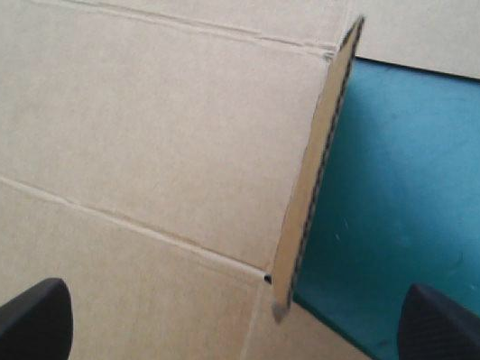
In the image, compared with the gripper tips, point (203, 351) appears lower.
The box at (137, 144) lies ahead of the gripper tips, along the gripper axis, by 12 centimeters.
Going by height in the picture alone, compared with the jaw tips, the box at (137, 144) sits higher.
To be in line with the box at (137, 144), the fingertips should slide 5 centimeters left.
